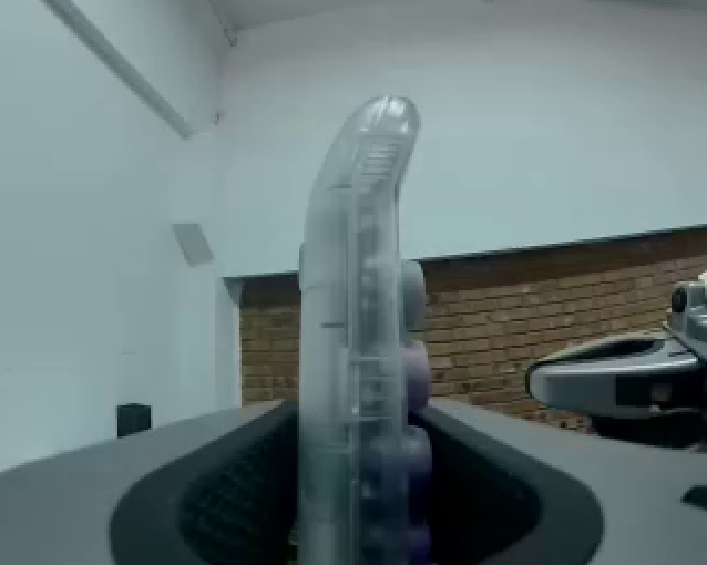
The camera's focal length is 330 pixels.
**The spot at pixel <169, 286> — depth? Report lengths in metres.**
Depth: 1.544 metres.

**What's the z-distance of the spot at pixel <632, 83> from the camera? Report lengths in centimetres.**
It's 162.3 centimetres away.

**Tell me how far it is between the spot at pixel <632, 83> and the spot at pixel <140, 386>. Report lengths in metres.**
Approximately 3.337 metres.

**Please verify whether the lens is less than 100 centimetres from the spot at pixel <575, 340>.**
no

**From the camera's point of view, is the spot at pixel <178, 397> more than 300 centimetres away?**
no

